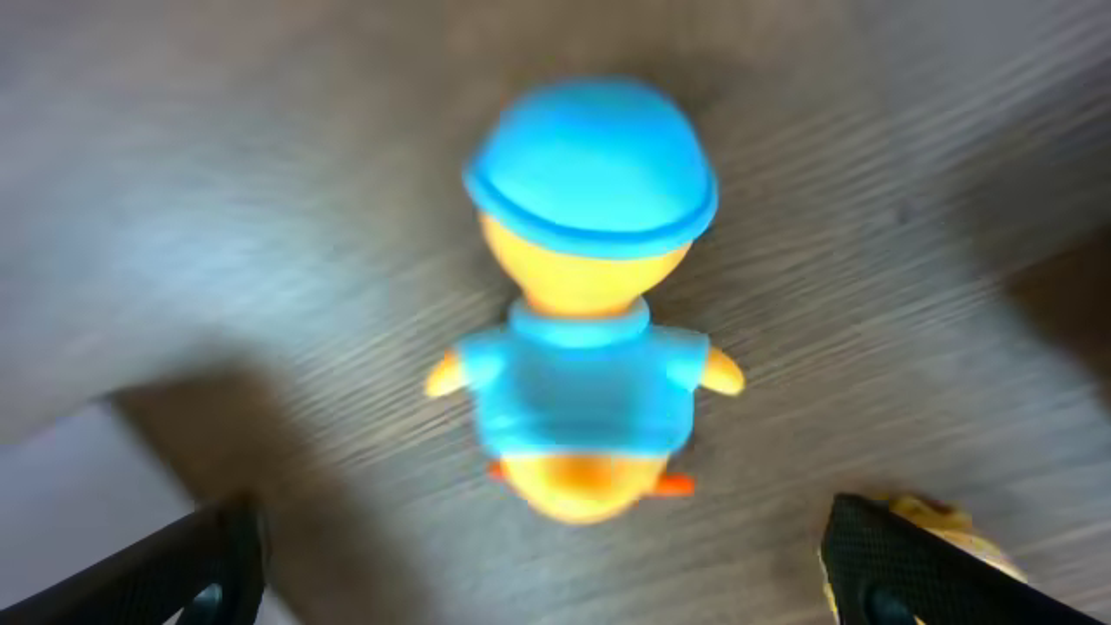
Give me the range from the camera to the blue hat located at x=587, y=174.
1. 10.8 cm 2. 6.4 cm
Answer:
1
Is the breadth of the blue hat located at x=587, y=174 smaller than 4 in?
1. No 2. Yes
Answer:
2
